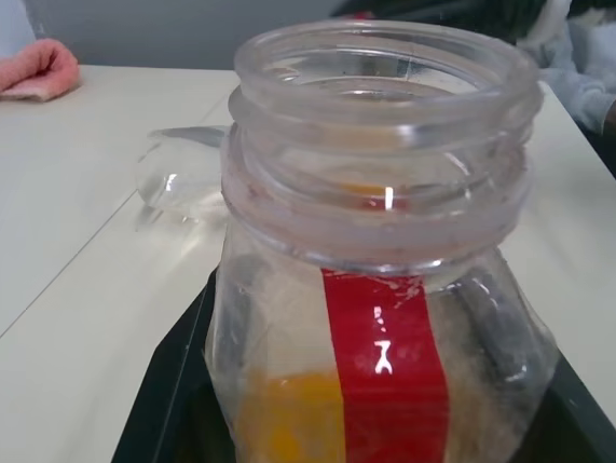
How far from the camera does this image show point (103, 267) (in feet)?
0.927

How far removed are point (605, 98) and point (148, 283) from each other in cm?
97.9

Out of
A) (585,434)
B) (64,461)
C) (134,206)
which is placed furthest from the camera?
(134,206)

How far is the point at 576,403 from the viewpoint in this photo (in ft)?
0.205

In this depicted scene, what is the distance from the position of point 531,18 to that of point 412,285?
0.196m

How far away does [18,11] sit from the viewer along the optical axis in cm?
66.9

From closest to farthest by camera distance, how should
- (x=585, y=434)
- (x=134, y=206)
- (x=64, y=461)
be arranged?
(x=585, y=434), (x=64, y=461), (x=134, y=206)

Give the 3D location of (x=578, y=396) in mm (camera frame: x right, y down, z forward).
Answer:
(41, 25, 64)

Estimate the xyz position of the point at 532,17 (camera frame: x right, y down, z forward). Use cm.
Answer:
(10.8, -10.3, 20.0)

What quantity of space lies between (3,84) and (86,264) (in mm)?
404

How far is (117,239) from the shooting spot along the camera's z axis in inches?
11.93

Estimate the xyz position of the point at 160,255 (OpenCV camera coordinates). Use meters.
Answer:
(-0.101, 0.016, 0.287)

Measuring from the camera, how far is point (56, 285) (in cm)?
27.0

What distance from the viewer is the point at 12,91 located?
20.97 inches

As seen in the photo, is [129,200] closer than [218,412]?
No

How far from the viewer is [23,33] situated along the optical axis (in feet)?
2.237

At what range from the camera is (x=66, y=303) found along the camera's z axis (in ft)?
0.845

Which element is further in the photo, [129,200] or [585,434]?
[129,200]

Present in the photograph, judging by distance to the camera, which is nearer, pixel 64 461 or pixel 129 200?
pixel 64 461

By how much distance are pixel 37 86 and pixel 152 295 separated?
0.433m

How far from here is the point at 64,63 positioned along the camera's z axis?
563 millimetres
